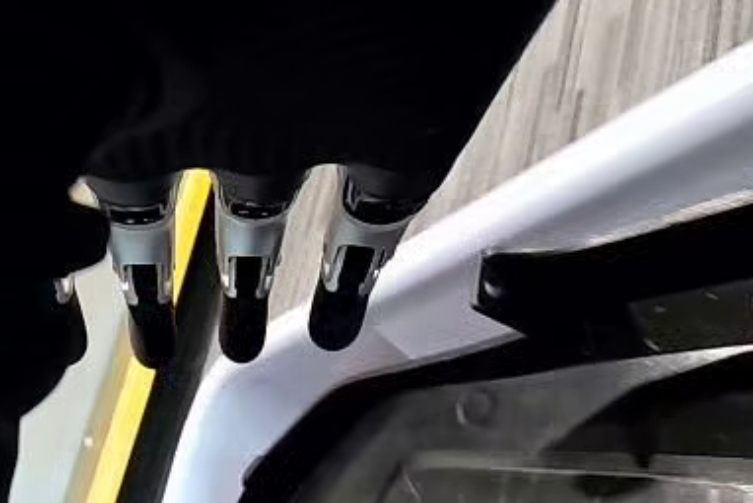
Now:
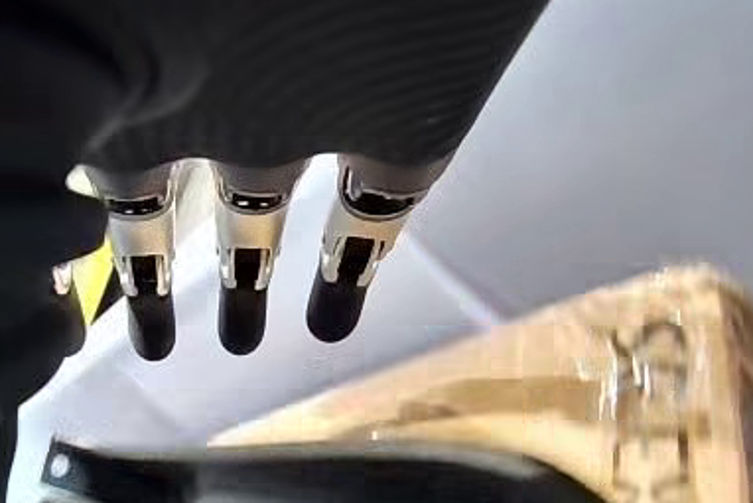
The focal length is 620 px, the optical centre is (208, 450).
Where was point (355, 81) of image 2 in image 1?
on the gripper
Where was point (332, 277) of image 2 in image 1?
on the gripper
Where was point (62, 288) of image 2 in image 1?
on the gripper
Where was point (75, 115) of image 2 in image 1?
on the gripper
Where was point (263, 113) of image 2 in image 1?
on the gripper
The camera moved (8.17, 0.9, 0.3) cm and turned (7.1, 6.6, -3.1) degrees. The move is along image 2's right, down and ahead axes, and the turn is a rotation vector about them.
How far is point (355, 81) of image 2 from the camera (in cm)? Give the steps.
In image 1: it moves with the camera, so can't triangulate
Depth: about 7.1 cm
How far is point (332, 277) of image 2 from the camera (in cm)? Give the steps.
In image 1: it moves with the camera, so can't triangulate
Depth: about 15.2 cm
